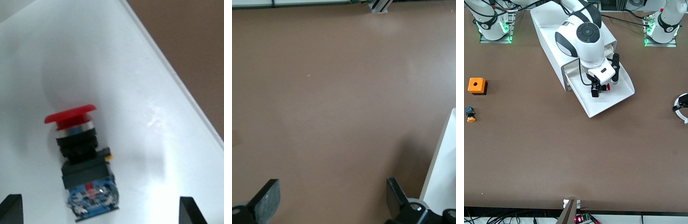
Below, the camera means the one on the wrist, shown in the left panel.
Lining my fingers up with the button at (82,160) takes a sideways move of 0.7 inches to the left.
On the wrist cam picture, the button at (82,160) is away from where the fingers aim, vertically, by 0.6 inches up.
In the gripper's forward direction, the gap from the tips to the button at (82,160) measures 1.6 inches.
